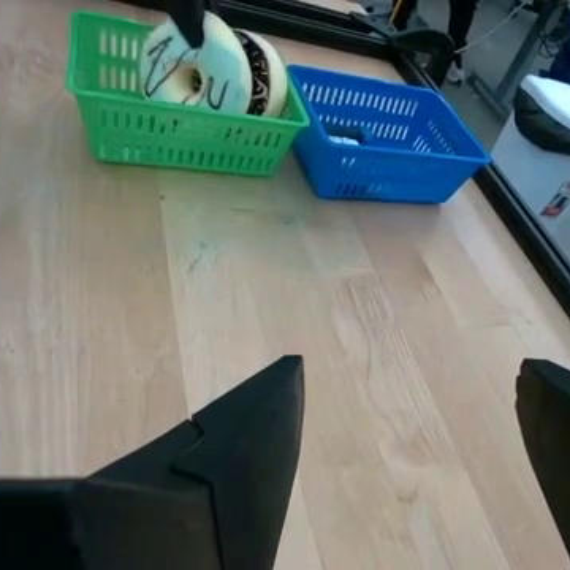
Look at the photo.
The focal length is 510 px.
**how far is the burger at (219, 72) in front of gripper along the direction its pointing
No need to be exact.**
28 cm.

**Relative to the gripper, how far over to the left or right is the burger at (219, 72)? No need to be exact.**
Left by 11 cm.

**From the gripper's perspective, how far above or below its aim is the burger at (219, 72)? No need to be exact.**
Up by 7 cm.

